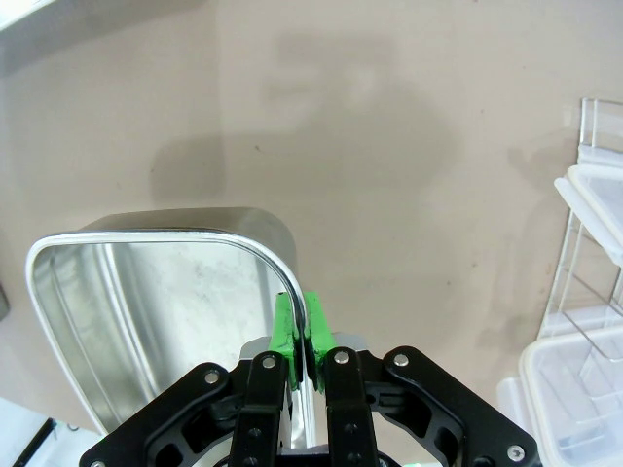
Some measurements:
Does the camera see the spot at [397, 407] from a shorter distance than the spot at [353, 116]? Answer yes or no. Yes
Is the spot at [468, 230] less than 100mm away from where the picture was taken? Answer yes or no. No
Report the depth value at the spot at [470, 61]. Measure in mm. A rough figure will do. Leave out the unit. 211
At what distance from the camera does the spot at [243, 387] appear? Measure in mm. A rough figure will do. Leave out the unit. 97
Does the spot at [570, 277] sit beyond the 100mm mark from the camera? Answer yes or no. Yes
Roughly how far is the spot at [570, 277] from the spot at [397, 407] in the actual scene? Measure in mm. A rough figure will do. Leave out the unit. 265
